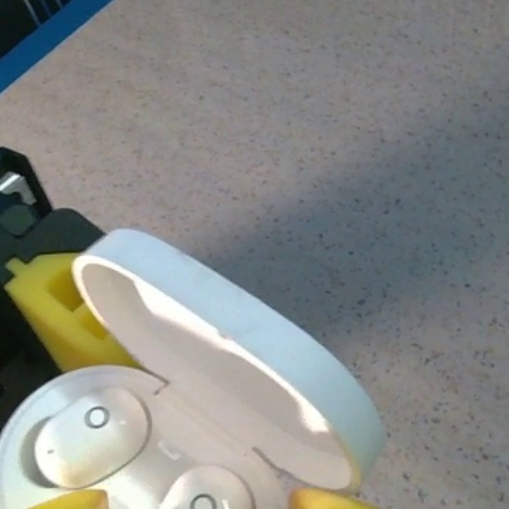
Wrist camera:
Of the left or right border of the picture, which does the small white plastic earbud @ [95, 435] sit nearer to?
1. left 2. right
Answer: 1.
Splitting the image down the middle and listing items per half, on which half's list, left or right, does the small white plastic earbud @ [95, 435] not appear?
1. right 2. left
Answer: 1.
